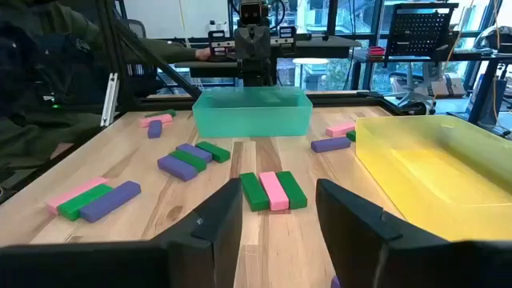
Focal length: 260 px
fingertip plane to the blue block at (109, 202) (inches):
8
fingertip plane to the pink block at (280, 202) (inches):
8
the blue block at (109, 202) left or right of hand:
left
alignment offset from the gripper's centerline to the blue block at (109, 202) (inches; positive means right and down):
(-8, 5)
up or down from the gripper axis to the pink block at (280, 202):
down
